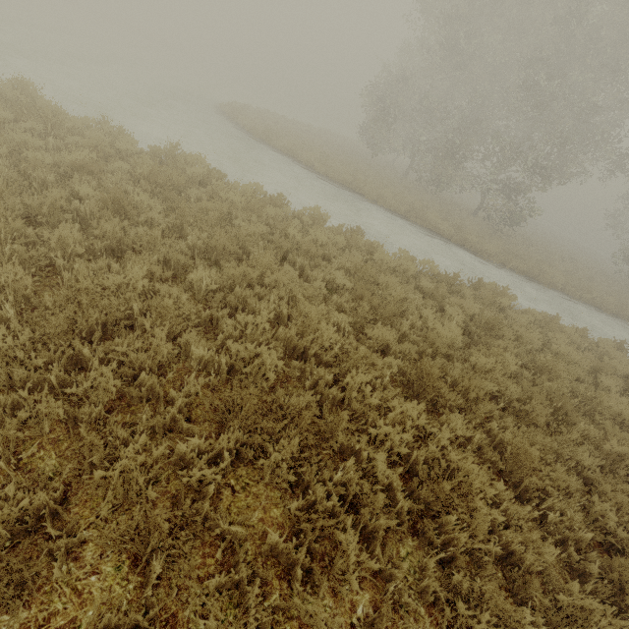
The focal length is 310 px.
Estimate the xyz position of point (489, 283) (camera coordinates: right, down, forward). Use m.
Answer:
(5.67, -1.00, 10.16)

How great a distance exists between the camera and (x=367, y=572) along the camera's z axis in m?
2.91

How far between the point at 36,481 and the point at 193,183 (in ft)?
25.2

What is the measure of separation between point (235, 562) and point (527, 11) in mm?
26862

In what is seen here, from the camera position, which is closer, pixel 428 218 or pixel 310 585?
pixel 310 585

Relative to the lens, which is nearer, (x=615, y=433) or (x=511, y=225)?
(x=615, y=433)

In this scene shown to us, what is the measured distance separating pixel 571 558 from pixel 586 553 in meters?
0.51

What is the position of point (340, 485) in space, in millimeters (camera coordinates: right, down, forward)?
(277, 1815, 3348)

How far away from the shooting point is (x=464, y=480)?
3.67 meters

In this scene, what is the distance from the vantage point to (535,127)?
60.5 feet

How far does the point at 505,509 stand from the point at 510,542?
0.39 m

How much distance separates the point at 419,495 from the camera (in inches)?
140

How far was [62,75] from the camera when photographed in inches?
573

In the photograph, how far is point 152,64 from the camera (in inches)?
1286

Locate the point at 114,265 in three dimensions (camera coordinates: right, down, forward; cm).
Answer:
(-288, -70, 452)

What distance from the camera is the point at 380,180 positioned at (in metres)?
21.8

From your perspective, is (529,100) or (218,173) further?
(529,100)

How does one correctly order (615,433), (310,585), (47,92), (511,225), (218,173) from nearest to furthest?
1. (310,585)
2. (615,433)
3. (218,173)
4. (47,92)
5. (511,225)

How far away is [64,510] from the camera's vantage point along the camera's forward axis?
2465 millimetres

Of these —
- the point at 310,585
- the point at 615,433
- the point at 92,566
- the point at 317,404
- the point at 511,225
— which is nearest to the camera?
the point at 92,566

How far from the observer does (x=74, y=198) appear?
5.80 m

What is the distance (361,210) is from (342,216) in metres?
2.40
